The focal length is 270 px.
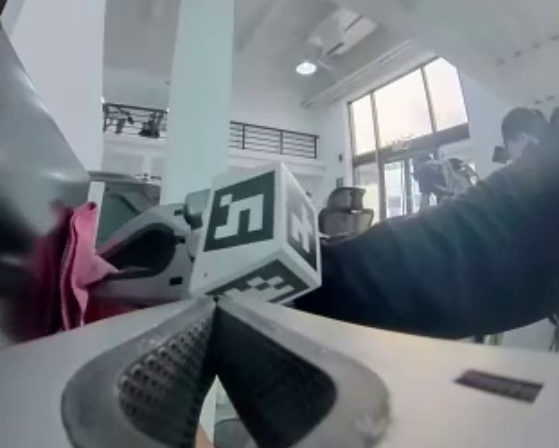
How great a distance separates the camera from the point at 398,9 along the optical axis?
1.60 meters

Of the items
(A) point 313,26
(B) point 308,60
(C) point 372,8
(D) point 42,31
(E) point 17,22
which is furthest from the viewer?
(B) point 308,60

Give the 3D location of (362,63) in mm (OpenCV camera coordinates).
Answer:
(1998, -3434, 5454)

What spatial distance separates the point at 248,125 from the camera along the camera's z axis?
6.94 m

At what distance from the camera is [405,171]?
5.85m

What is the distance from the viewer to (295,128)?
7492 mm

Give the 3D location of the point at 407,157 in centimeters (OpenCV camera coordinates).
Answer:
(280.1, -133.3, 575.1)

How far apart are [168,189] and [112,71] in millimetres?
6806

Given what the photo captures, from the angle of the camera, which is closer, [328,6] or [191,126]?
[191,126]

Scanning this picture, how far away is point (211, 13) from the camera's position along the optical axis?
2.739ft

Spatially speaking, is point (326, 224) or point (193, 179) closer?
point (193, 179)

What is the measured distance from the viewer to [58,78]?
1.32 metres

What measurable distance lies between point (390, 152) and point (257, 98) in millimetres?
3646

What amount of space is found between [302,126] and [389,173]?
110.56 inches

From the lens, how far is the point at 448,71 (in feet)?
15.32

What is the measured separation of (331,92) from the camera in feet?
21.88

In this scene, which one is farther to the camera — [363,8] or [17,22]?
[363,8]

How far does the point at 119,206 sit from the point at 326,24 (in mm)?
5834

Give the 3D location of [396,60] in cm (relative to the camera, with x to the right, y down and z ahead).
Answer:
(267.0, -332.2, 514.3)

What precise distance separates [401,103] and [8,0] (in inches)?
264.07

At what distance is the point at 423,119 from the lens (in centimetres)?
531.9

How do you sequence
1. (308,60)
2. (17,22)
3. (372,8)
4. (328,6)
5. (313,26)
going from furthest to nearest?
(308,60) → (313,26) → (328,6) → (372,8) → (17,22)

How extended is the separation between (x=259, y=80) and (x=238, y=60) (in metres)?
0.80
